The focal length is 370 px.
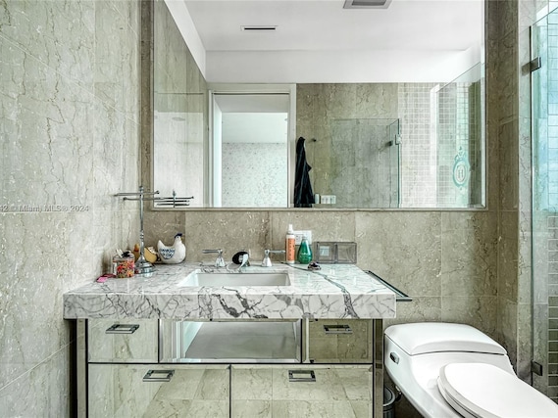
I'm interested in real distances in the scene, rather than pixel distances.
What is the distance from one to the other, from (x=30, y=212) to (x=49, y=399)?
23.4 inches

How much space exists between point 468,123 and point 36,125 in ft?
6.27

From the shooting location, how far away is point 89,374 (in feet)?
4.24

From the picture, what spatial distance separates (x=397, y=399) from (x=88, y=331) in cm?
148

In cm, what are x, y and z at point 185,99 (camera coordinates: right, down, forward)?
(-49, -58, 196)

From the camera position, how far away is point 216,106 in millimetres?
1912

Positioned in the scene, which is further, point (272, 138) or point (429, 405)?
point (272, 138)

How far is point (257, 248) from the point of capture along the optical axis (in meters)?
1.93

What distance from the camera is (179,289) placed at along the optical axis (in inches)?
50.3

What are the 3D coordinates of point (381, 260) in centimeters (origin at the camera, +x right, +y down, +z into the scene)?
(53, 27, 193)

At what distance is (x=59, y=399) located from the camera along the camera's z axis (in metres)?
1.21

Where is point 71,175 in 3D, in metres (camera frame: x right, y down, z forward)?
(-0.72, -0.11, 1.28)

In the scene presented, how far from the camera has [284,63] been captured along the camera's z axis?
1.92 metres

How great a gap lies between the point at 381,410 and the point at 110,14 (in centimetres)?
189

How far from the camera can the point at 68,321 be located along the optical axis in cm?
126

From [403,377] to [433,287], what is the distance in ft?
1.79

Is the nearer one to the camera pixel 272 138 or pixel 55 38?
pixel 55 38

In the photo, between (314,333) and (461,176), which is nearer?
(314,333)

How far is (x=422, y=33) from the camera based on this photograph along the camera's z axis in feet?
6.30

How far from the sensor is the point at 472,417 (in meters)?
1.20

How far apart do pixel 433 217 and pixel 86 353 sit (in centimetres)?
166
